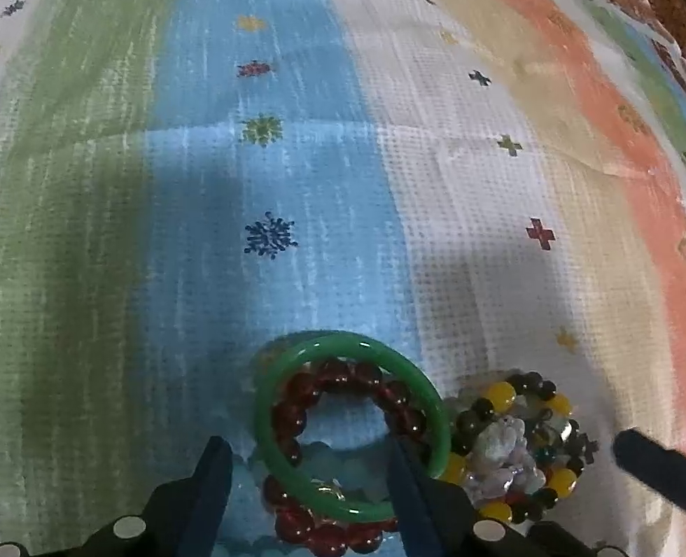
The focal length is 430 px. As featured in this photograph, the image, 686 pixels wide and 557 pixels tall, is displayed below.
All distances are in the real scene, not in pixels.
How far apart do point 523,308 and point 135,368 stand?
0.177m

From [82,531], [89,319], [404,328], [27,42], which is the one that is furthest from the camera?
[27,42]

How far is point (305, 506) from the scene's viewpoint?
130mm

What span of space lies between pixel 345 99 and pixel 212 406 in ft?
0.575

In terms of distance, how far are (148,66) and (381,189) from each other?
6.03 inches

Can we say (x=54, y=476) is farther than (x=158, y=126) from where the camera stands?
No

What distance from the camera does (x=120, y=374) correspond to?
0.143 meters

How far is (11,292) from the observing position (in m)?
0.142

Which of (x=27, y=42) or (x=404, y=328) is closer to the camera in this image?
(x=404, y=328)

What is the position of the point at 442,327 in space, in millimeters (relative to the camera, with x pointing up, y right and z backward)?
(-21, 44, -185)

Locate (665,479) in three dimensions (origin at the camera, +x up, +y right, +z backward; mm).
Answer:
(-66, 121, -112)

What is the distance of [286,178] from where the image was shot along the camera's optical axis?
19.8 centimetres

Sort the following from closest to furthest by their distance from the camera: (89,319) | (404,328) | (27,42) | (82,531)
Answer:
(82,531) < (89,319) < (404,328) < (27,42)

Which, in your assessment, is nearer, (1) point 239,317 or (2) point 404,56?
(1) point 239,317

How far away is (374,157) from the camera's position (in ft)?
0.705

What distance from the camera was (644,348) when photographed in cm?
21.6

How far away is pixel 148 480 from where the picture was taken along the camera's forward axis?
13.0 cm

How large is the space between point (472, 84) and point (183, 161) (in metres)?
0.194

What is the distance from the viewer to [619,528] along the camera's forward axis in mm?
163

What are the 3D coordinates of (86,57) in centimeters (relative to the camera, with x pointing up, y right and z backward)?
(14.5, -15.1, -20.6)

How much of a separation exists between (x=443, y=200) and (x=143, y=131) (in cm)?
15.4

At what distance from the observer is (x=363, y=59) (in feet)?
0.815

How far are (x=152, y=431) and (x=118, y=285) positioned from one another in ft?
0.200
